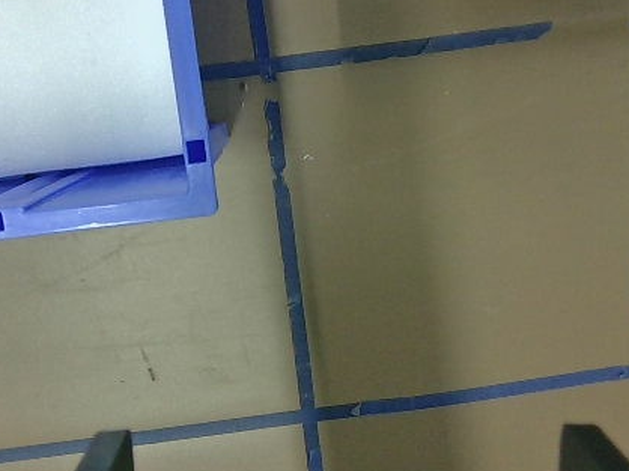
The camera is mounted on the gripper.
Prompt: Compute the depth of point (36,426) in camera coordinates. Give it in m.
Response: about 0.478 m

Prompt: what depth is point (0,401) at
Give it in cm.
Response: about 47.3 cm

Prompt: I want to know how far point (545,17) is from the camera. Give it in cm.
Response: about 43.7 cm

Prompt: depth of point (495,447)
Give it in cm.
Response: about 50.0 cm

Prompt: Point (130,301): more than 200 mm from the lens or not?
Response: yep

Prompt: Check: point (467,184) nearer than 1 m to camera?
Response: yep

